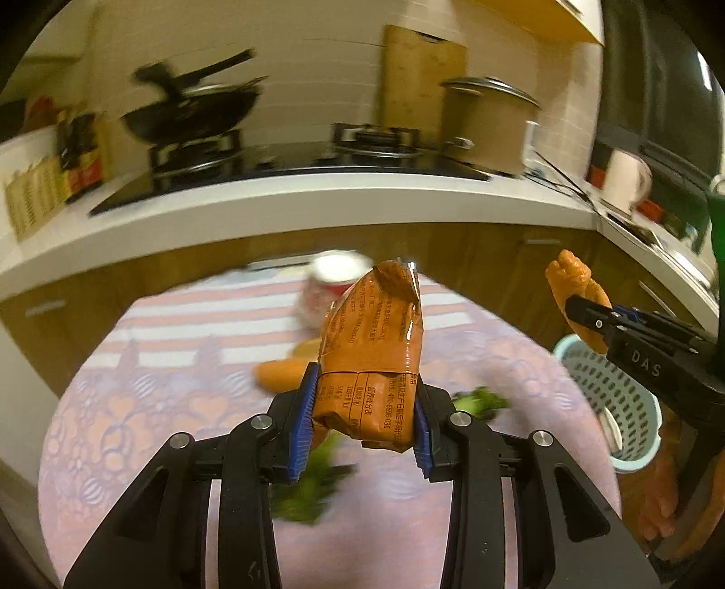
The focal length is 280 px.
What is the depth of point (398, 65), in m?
0.63
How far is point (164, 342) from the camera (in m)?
0.23
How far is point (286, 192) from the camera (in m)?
0.29
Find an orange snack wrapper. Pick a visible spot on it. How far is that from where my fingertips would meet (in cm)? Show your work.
Where the fingertips would meet: at (361, 372), depth ≈ 13.1 cm
Orange snack wrapper: at (374, 354), depth ≈ 10.1 cm
Forward = object depth − fingertip depth = 10.1 − 13.1 = -3.0 cm
Right of the fingertips ≈ 0.5 cm
Down from the fingertips ≈ -1.5 cm
Straight-line distance = √(forward² + right² + down²) = √((-3.0)² + 0.5² + (-1.5)²) = 3.4 cm
